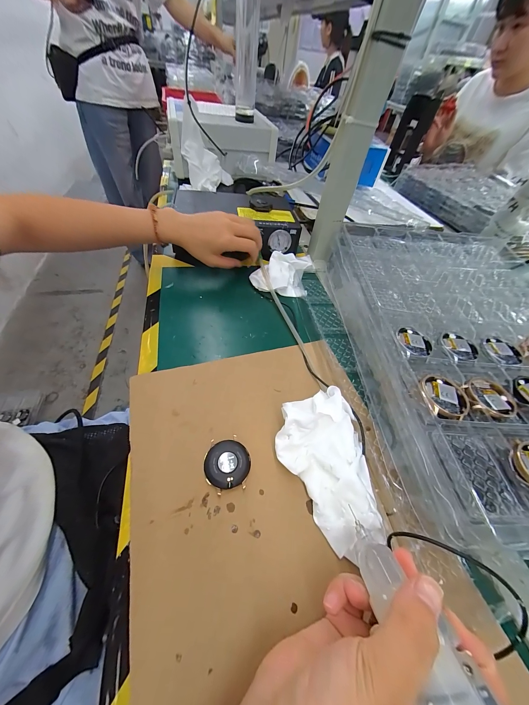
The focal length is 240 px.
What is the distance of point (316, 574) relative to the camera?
190mm

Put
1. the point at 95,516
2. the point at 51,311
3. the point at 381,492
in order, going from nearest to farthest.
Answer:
the point at 381,492 → the point at 95,516 → the point at 51,311

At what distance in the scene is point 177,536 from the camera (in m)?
0.197

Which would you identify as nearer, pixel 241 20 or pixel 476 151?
pixel 241 20

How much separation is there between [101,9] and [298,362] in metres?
1.536

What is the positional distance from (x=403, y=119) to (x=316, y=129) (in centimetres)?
40.8

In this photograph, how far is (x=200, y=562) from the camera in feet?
0.622

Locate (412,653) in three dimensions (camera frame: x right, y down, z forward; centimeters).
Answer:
(7.0, 14.2, 11.2)

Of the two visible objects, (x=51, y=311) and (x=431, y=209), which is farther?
(x=51, y=311)

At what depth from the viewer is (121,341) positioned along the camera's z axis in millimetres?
1259

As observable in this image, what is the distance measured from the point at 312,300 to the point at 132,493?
0.353 meters

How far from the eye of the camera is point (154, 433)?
24.4 cm

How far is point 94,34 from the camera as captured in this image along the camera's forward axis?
2.985 ft

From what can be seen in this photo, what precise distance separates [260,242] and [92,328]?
4.237ft

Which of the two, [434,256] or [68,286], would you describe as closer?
[434,256]

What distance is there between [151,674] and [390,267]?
487 millimetres

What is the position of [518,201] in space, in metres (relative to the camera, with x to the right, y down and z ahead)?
(0.527, -0.314, 0.494)

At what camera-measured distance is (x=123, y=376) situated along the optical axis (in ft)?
3.717

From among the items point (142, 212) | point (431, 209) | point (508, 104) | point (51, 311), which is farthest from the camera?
point (51, 311)

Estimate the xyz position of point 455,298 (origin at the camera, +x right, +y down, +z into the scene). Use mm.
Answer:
(282, -79, 350)

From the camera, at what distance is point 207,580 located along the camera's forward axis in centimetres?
18.4

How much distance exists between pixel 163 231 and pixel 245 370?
0.240 metres

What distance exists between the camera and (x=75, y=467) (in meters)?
0.309
